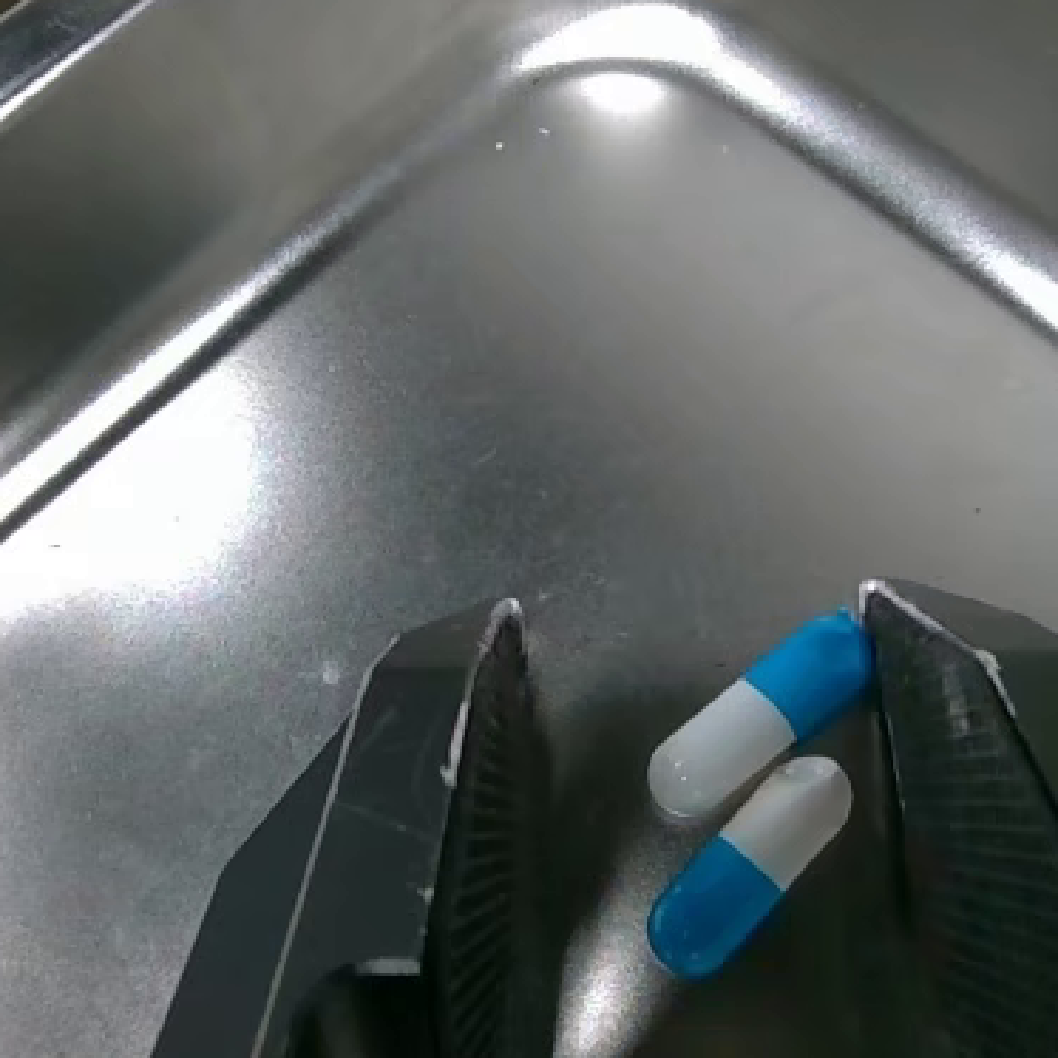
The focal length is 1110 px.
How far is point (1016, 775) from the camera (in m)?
0.07
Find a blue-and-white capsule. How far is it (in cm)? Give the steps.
Location: (798, 809)
Opposite edges: (662, 964), (836, 765)
Size in the image = sqrt((836 - 662)^2 + (964 - 765)^2) = 264 px
True size ≈ 2.3 cm
Distance from the camera = focal length * true size / size in the image = 1110 * 2.3 / 264 = 9.7 cm
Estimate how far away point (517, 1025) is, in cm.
9.4
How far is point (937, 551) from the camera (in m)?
0.11
